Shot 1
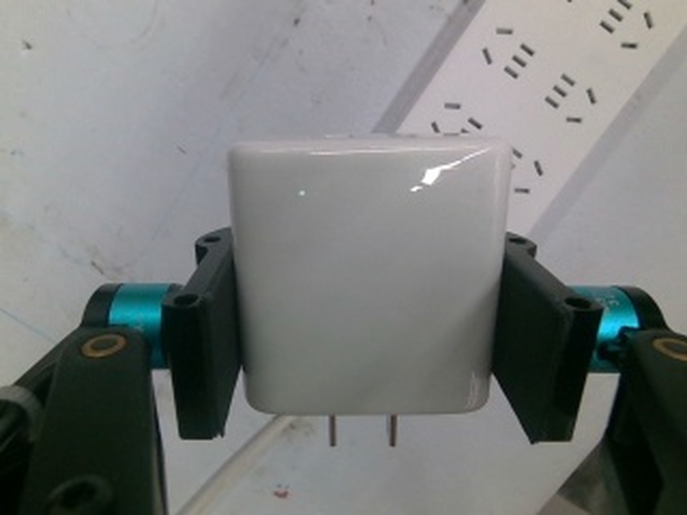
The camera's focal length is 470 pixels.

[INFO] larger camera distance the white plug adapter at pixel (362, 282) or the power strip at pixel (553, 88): The power strip
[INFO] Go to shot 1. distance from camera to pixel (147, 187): 26.0 centimeters
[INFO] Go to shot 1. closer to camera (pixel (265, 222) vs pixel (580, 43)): Pixel (265, 222)
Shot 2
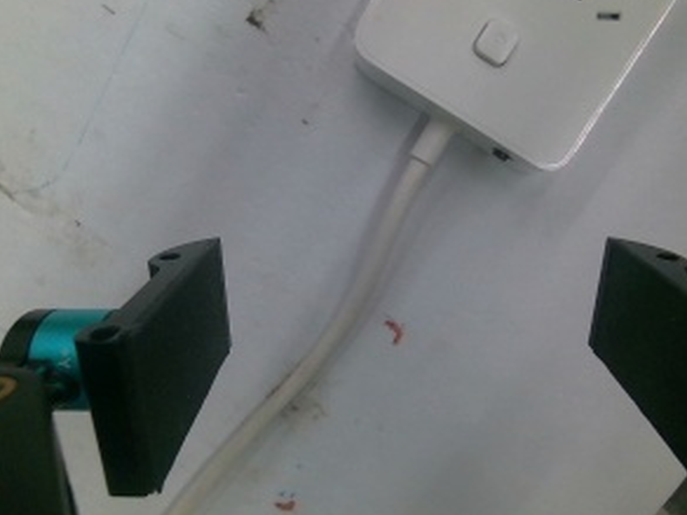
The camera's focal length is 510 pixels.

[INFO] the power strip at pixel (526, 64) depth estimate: 16.7 centimeters
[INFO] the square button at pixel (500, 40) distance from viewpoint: 16.5 centimeters
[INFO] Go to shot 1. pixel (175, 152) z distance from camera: 25.8 centimeters
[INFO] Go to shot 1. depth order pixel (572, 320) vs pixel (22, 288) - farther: Pixel (22, 288)
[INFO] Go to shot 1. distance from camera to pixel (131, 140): 25.5 centimeters
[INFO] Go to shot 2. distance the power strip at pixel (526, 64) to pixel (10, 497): 17.3 centimeters
